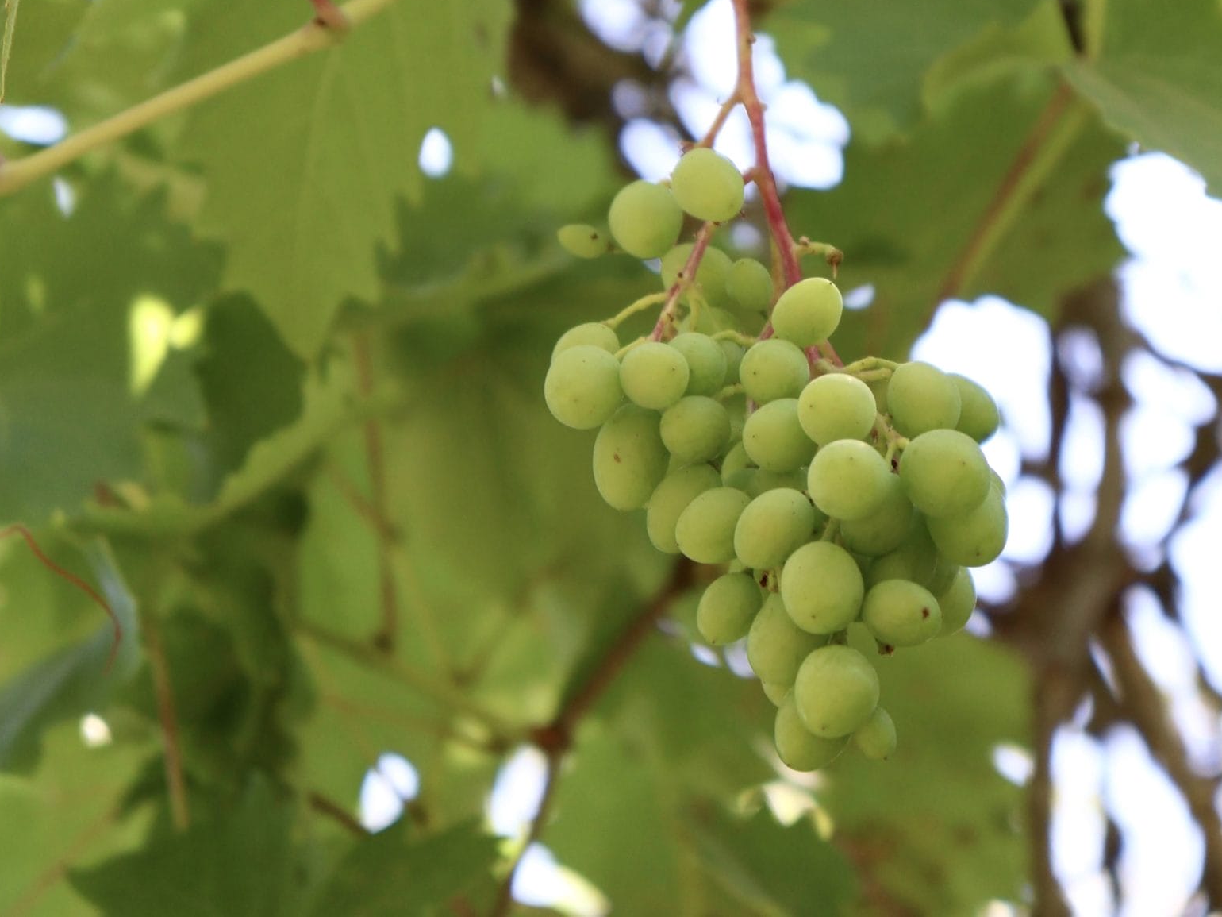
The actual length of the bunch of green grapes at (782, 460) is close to 0.104 m.
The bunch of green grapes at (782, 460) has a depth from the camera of 0.416 m.
